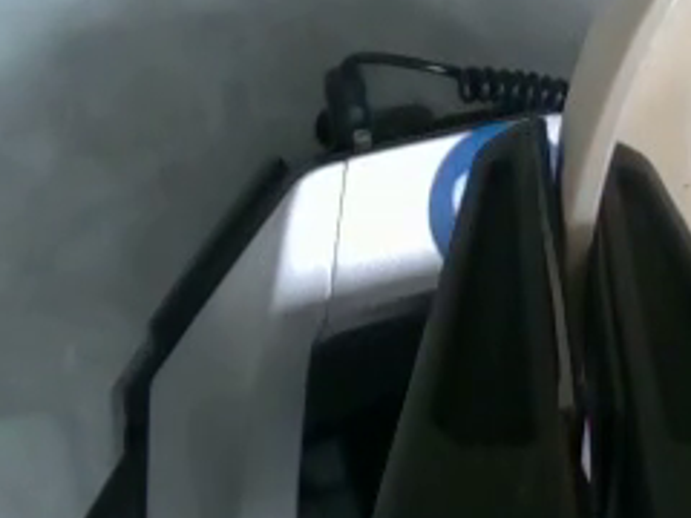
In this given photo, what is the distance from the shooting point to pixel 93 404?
29.97 inches

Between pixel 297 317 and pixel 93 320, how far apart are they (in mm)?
275

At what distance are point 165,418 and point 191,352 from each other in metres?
0.040

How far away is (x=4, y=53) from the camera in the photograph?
2.276ft

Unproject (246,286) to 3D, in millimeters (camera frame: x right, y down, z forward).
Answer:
(-52, 15, 523)

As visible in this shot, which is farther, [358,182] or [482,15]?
[482,15]

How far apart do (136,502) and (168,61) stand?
33.5 centimetres

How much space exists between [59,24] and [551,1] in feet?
1.336

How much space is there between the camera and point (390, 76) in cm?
55.9

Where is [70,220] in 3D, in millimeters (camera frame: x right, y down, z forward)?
(-200, -29, 728)

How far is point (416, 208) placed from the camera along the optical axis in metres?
0.533

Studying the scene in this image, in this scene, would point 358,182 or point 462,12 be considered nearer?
point 358,182

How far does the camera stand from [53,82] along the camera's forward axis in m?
0.706

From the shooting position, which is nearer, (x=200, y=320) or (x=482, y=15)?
(x=200, y=320)

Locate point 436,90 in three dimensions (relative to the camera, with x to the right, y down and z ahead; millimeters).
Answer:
(55, -100, 555)

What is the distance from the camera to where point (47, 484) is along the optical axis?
763mm

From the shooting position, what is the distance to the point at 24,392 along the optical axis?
74.4cm

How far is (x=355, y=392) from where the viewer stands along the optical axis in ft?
1.805

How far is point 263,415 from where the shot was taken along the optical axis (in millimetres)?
536

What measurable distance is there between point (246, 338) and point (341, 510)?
13.6 cm

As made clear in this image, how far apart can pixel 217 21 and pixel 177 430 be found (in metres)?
0.337
